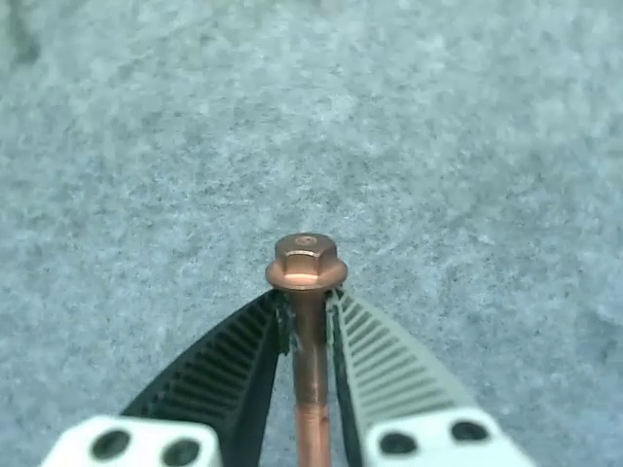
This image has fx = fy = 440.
sensor-to-copper bolt @ x=307, y=320 distance: 11.4 centimeters
the point at x=621, y=109 distance to camera: 16.3 centimeters
distance camera to the point at x=437, y=372: 9.0 centimeters
the point at x=173, y=225 observed depth: 18.1 centimeters
depth at the point at x=579, y=147: 16.7 centimeters
the point at x=181, y=334 camera depth: 19.3 centimeters
direct distance the point at x=621, y=109–the copper bolt @ x=307, y=320: 14.3 centimeters
the point at x=437, y=372 ↔ the point at x=362, y=79 distance: 11.4 centimeters
